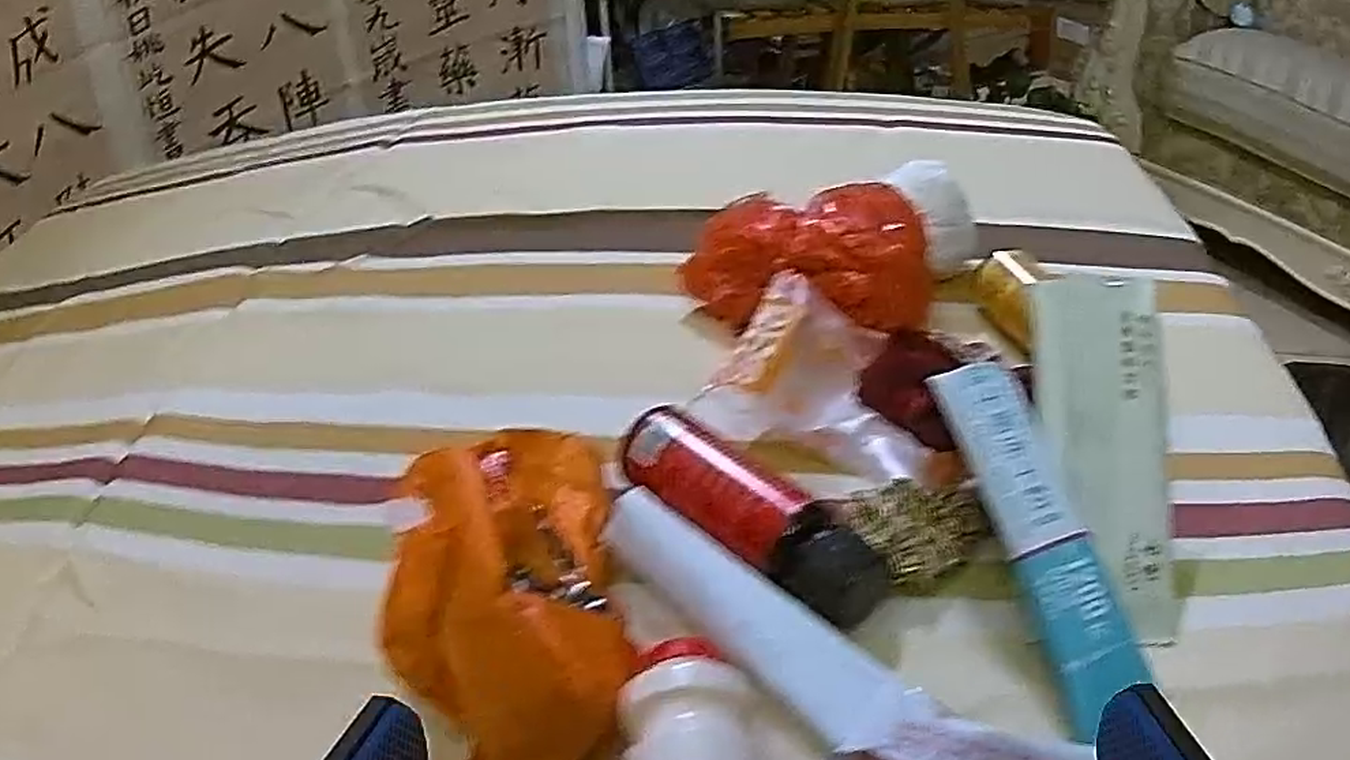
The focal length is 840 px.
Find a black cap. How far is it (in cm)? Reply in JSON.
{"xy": [835, 569], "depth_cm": 17.5}
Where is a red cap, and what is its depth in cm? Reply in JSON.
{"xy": [683, 643], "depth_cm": 16.0}
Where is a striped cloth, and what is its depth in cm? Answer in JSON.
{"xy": [55, 606], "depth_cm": 18.3}
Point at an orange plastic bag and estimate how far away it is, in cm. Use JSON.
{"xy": [487, 625], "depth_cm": 13.9}
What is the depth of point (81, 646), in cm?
17.4
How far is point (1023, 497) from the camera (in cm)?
17.1
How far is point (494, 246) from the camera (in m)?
0.320
